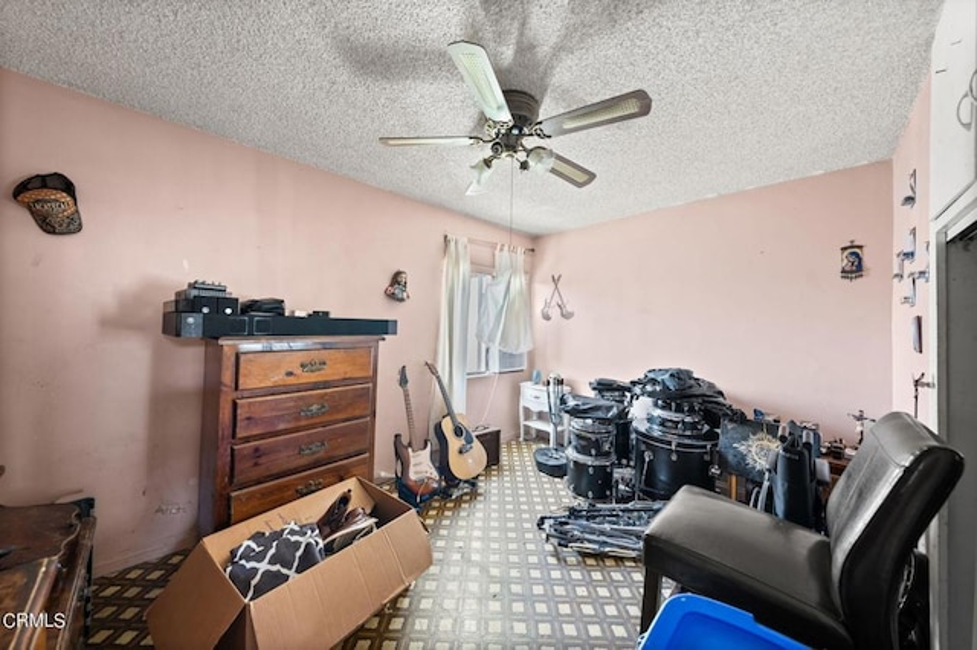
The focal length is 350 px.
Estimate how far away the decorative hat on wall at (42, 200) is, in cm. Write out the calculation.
Endpoints: (12, 198), (77, 198)
True size ≈ 28.4 cm
Apparent size = 77 - 12 = 65 px
Depth = focal length × true size / apparent size = 350 × 28.4 / 65 = 152.9 cm
